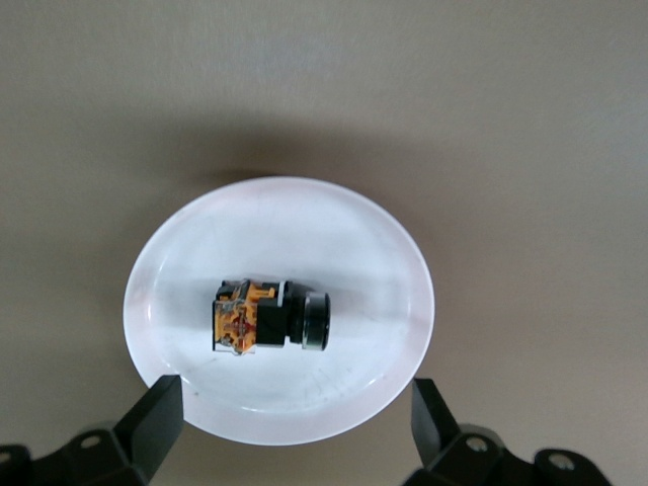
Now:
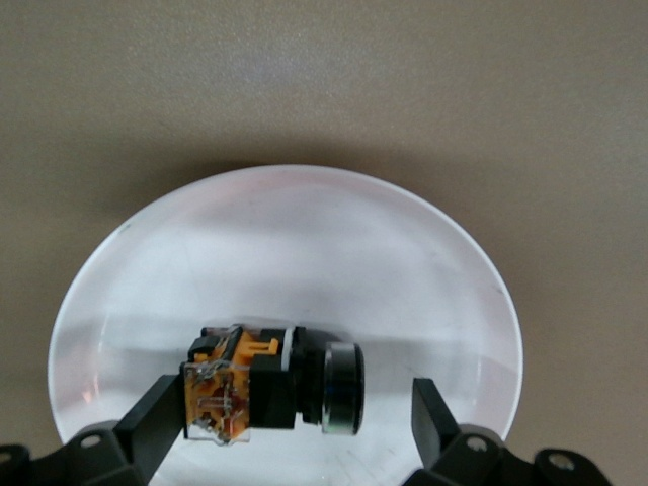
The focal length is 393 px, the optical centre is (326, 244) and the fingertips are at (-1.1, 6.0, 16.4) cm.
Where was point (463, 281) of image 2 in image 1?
[397, 254]
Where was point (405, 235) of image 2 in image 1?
[360, 222]
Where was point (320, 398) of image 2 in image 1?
[301, 326]
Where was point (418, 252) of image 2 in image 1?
[369, 233]
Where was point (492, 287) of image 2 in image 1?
[416, 259]
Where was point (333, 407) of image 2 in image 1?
[309, 333]
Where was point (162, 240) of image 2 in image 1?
[198, 222]
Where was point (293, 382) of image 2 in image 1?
[285, 314]
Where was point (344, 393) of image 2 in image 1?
[317, 324]
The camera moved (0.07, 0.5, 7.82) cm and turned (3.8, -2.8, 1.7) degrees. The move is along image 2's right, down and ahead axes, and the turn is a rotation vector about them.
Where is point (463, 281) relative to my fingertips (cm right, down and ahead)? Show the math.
Match in image 1: (397, 254)
Lens distortion: small
With the camera's turn undone = (397, 254) rotated by (-3.8, 2.8, -1.7) degrees = (418, 278)
Parallax in x = 418 - 463 = -45 px
Pixels from centre = 418 - 326 = 92 px
Depth = (focal length * move right - pixels from centre * move ahead) / parallax = (393 * 0.07 - 92 * 7.82) / (-45) = (27.51 - 719.44) / (-45) = -691.93 / (-45) = 15.4 cm
Right of the camera = (x - centre x) * depth / focal length = (463 - 326) * 15.4 / 393 = 5.4 cm
Down from the camera = (y - centre y) * depth / focal length = (281 - 244) * 15.4 / 393 = 1.4 cm
From the fingertips = (right, down, depth) - fingertips = (5.4, 1.4, 15.4) - (-1.1, 6.0, 16.4) = (6.5, -4.6, -1.0) cm
Between the fingers? no
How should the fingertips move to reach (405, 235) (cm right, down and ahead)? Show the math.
Match in image 1: (360, 222)
Lens distortion: small
With the camera's turn undone = (360, 222) rotated by (-3.8, 2.8, -1.7) degrees = (379, 247)
Parallax in x = 379 - 405 = -26 px
Pixels from centre = 379 - 326 = 53 px
Depth = (focal length * move right - pixels from centre * move ahead) / parallax = (393 * 0.07 - 53 * 7.82) / (-26) = (27.51 - 414.46) / (-26) = -386.95 / (-26) = 14.9 cm
Right of the camera = (x - centre x) * depth / focal length = (405 - 326) * 14.9 / 393 = 3.0 cm
Down from the camera = (y - centre y) * depth / focal length = (235 - 244) * 14.9 / 393 = -0.3 cm
From the fingertips = (right, down, depth) - fingertips = (3.0, -0.3, 14.9) - (-1.1, 6.0, 16.4) = (4.1, -6.3, -1.5) cm
Between the fingers? no
